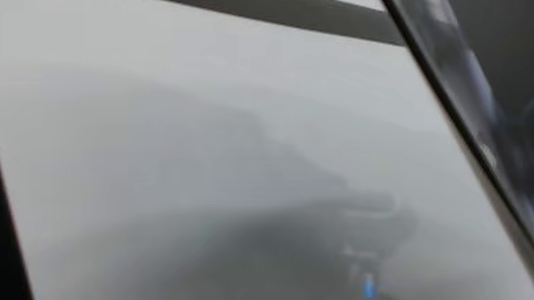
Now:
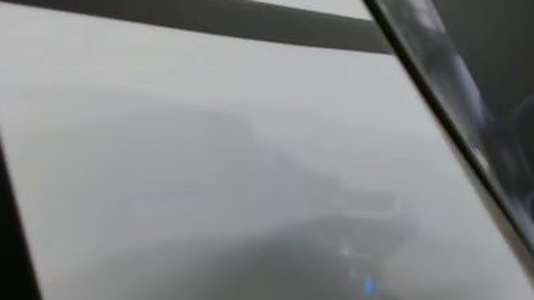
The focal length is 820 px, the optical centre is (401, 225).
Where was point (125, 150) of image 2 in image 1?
[117, 125]
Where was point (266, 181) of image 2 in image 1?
[263, 168]
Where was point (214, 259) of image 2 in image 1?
[208, 246]
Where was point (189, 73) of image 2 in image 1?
[187, 50]
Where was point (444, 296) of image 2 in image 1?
[441, 297]
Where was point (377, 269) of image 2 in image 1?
[374, 265]
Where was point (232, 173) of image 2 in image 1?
[228, 157]
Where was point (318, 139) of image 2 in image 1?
[317, 128]
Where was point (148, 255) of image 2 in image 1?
[139, 237]
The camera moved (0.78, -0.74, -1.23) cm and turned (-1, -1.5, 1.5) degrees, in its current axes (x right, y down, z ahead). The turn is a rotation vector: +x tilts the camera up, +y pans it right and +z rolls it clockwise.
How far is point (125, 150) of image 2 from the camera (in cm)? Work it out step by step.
Same point in image 1: (117, 125)
Lens distortion: small
Without the rotation = (117, 125) rotated by (1, 1.5, -1.5) degrees = (138, 119)
Parallax in y = 119 − 150 = -31 px
Pixels from centre = 119 − 225 = -106 px
Depth = (focal length × move down − pixels from centre × move ahead) / parallax = (820 × (-0.74) − (-106) × (-1.23)) / (-31) = (-606.8 − 130.38) / (-31) = -737.18 / (-31) = 23.8 cm
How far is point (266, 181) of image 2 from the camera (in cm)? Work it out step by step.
Same point in image 1: (263, 168)
Lens distortion: small
Without the rotation = (263, 168) rotated by (1, 1.5, -1.5) degrees = (283, 157)
Parallax in y = 157 − 181 = -24 px
Pixels from centre = 157 − 225 = -68 px
Depth = (focal length × move down − pixels from centre × move ahead) / parallax = (820 × (-0.74) − (-68) × (-1.23)) / (-24) = (-606.8 − 83.64) / (-24) = -690.44 / (-24) = 28.8 cm
